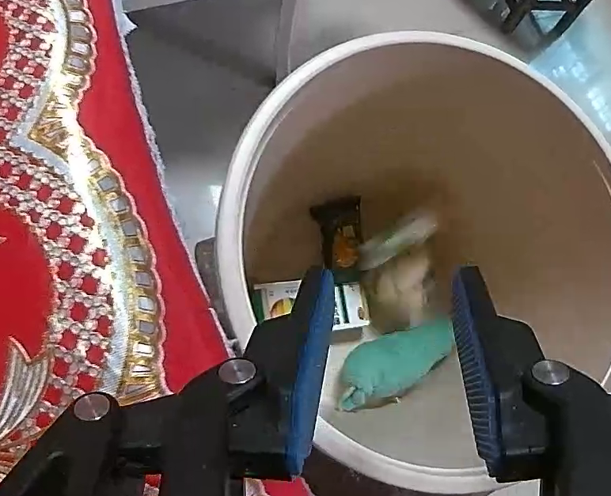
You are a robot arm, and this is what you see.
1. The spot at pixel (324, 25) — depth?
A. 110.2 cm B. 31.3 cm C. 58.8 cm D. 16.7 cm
A. 110.2 cm
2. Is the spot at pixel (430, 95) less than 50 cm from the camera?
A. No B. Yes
B. Yes
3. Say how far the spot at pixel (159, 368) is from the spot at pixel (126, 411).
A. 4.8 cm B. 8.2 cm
B. 8.2 cm
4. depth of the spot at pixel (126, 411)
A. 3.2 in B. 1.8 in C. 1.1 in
A. 3.2 in
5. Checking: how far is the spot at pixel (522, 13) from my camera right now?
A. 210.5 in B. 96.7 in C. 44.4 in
C. 44.4 in
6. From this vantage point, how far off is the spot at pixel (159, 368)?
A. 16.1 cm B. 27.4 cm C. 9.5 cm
A. 16.1 cm
